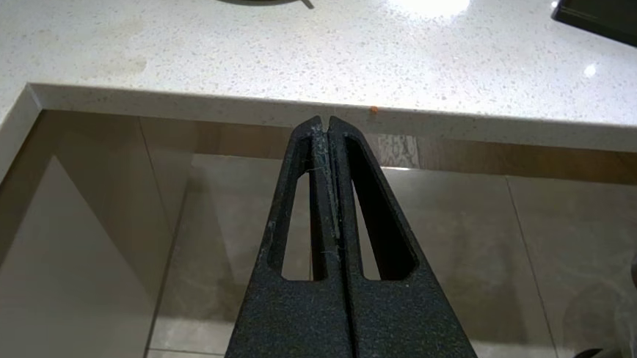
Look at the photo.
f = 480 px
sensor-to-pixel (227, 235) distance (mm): 1325
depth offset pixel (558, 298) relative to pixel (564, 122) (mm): 845
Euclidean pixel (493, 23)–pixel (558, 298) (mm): 997
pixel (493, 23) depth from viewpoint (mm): 568
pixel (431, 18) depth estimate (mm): 562
